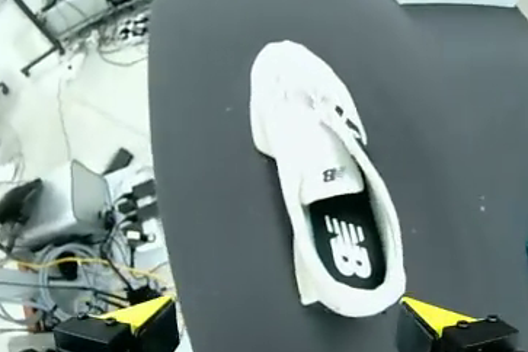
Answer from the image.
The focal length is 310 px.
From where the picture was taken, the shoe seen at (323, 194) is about 23 cm away.
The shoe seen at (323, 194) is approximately 7 cm in width.
